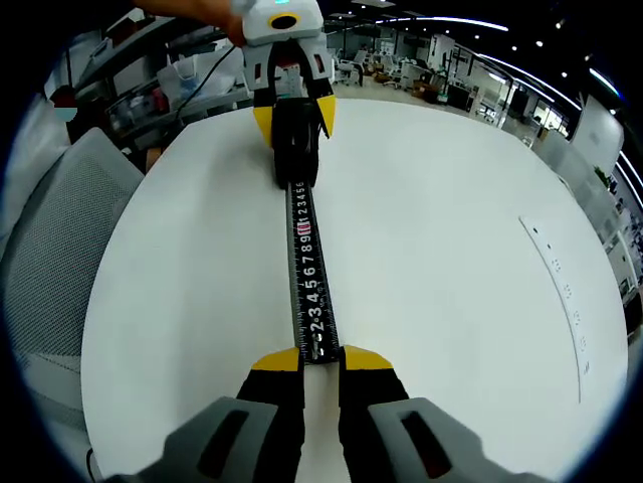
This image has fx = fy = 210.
Estimate the distance that separates the blade @ x=306, y=278 and the case @ x=294, y=140. Report lengths in cm.
=> approximately 12.7 centimetres
Checking: how far is the blade @ x=306, y=278 from my camera right now (cm)?
=> approximately 13.9 centimetres
Depth reading at the case @ x=294, y=140 (cm)?
=> approximately 17.8 centimetres
What is the distance between the camera and the surface at x=416, y=83 (cm)?
=> approximately 310.1 centimetres
